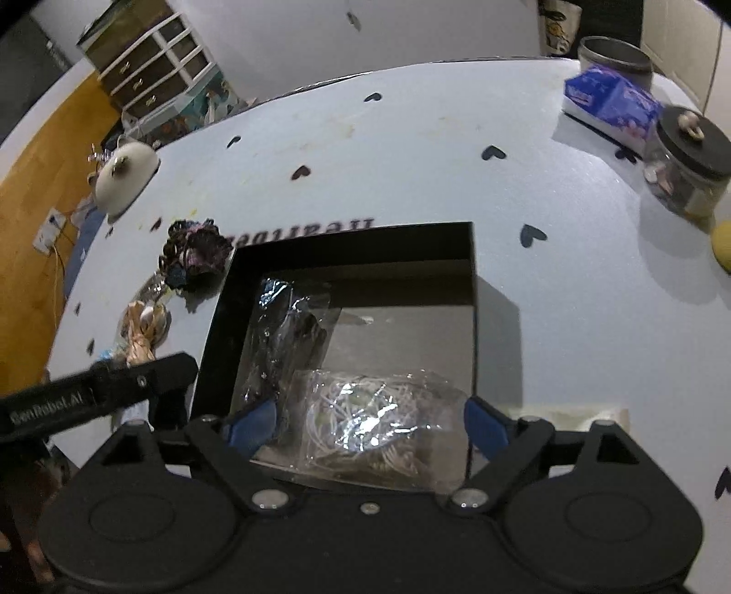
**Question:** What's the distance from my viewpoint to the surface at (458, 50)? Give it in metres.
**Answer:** About 0.838m.

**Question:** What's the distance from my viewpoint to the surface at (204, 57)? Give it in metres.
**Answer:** About 0.870m.

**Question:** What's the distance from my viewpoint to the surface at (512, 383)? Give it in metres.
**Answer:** About 0.230m.

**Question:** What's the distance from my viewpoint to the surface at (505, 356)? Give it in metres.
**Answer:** About 0.239m.

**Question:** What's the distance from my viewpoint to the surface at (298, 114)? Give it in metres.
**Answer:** About 0.477m.

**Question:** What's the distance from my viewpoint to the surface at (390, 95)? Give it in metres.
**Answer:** About 0.424m.

